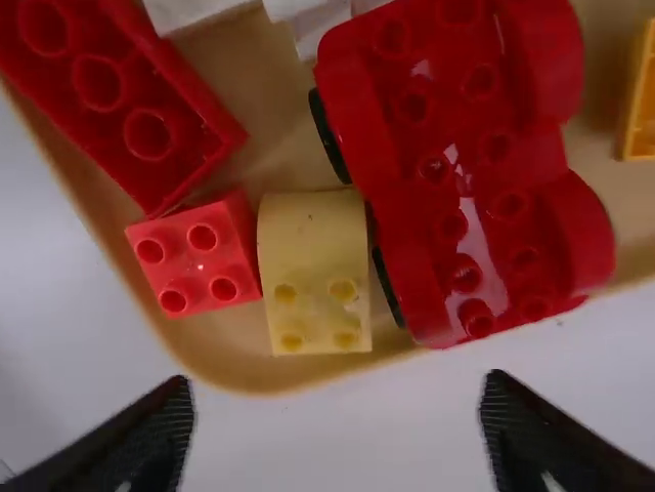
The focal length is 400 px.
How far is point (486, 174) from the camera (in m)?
0.10
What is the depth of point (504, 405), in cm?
8.3
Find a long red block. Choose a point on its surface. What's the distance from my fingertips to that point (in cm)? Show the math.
Where the fingertips would meet: at (338, 395), depth ≈ 9.5 cm
Long red block: at (124, 97), depth ≈ 10.3 cm
Ahead = object depth − fingertip depth = 10.3 − 9.5 = 0.8 cm
Right of the fingertips ≈ -5.5 cm
Down from the fingertips ≈ -7.4 cm
Total distance = √(ahead² + right² + down²) = √(0.8² + (-5.5)² + (-7.4)²) = 9.3 cm
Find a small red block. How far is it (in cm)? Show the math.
Position in the image: (195, 253)
Edge pixels: (146, 278), (255, 242)
Span in pixels = √((255 − 146)² + (278 − 242)²) = 115 px
Real span ≈ 3.6 cm
Distance from the camera = focal length × real span ÷ span in pixels = 400 × 3.6 ÷ 115 = 12.5 cm
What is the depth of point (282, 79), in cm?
12.1
